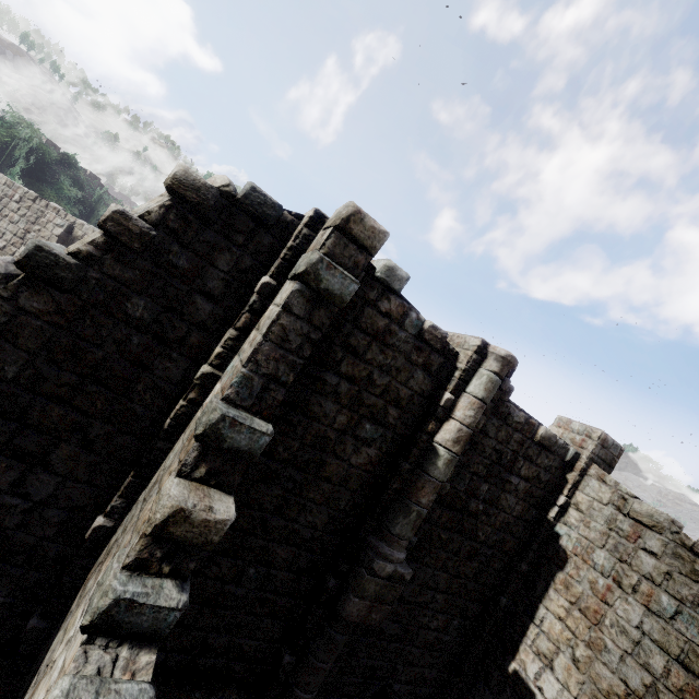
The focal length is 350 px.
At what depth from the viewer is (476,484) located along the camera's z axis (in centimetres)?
830

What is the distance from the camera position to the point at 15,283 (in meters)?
4.56

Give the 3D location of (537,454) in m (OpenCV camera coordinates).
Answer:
(4.80, 2.69, 8.91)

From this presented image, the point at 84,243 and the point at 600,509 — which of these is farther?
the point at 600,509

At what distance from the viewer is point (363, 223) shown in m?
5.08

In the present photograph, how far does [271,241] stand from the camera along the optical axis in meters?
5.70

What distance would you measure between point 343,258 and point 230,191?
6.56 feet

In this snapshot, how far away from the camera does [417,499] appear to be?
6945 millimetres

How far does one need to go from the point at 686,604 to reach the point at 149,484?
32.8 feet

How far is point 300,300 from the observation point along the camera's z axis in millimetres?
4910

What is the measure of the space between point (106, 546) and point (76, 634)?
1.67 metres

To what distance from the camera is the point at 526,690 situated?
7836 millimetres

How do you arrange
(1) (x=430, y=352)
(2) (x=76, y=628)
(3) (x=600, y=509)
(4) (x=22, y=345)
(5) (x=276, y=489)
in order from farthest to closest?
(3) (x=600, y=509) → (1) (x=430, y=352) → (5) (x=276, y=489) → (4) (x=22, y=345) → (2) (x=76, y=628)

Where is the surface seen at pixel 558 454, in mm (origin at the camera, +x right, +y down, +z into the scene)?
(5503, 2773, 9195)

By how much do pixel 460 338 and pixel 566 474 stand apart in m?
5.12

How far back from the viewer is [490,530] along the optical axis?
28.6ft

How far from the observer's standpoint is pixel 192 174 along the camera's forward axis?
5.04 m

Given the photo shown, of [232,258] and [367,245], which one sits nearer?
[367,245]

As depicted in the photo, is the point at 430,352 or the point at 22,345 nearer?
the point at 22,345

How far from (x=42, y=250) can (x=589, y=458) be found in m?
12.1

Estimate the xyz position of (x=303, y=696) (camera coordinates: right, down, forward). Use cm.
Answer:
(-89, 662, 667)

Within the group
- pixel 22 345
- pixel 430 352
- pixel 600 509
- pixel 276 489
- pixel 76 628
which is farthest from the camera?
pixel 600 509

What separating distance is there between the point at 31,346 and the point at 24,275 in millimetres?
943
